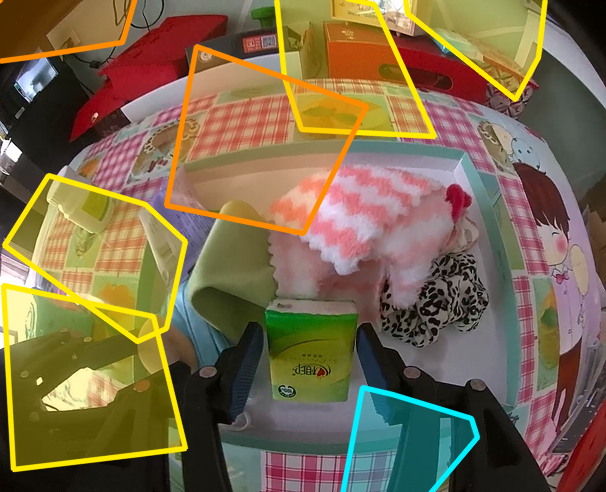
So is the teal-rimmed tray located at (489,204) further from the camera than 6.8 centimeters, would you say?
Yep
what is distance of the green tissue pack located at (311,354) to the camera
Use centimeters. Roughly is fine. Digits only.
11
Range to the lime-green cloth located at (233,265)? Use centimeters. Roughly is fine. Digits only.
12
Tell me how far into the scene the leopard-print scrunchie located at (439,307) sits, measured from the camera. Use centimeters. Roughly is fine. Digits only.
12
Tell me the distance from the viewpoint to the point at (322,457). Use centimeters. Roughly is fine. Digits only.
13
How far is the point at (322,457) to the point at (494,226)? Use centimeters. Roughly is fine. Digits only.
23
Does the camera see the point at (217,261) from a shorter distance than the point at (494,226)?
Yep
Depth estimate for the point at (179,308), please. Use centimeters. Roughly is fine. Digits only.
14
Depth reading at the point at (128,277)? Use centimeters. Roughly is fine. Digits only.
19
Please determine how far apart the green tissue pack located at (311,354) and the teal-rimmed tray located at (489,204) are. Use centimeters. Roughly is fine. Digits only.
18
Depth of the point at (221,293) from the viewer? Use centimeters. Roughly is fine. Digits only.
12
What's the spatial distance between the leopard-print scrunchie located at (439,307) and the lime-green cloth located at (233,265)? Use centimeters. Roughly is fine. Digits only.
12
